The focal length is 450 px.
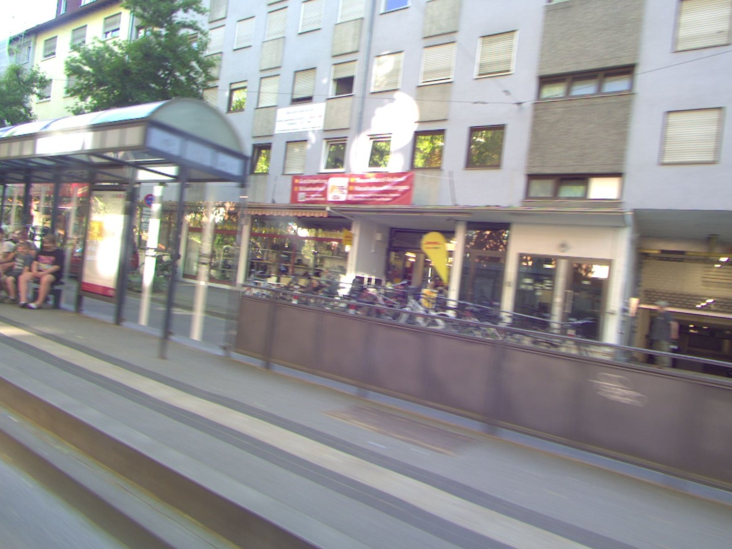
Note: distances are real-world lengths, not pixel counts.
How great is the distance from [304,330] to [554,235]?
9.47 metres

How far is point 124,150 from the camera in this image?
5.13 m

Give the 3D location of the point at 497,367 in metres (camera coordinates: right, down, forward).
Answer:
(1.18, 0.80, 3.95)

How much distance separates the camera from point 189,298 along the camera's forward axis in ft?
49.9

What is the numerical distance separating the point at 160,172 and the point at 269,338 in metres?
3.41

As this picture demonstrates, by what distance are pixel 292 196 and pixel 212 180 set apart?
10.1 m

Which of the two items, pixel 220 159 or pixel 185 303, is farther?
pixel 185 303

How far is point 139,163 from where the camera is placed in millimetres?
7350

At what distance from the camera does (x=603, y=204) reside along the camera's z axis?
1167 cm

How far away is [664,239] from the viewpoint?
47.9 feet

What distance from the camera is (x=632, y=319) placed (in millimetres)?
15026

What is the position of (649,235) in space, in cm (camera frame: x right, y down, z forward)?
(950, -126, 1458)

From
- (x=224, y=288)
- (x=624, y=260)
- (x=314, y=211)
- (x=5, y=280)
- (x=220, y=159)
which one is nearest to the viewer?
(x=220, y=159)

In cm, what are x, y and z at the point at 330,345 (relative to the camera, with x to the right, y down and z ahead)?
(-39, 76, 504)

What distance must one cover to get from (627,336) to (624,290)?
3113 mm

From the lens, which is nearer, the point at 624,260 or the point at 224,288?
the point at 624,260

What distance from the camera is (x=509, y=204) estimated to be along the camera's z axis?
43.3 ft

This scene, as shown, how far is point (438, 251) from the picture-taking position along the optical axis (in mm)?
13994

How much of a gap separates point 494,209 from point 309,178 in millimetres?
6883

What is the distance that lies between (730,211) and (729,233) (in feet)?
9.74

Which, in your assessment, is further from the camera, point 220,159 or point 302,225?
point 302,225

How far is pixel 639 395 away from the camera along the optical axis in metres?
3.33

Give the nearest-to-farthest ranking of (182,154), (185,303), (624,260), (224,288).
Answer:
1. (182,154)
2. (624,260)
3. (185,303)
4. (224,288)
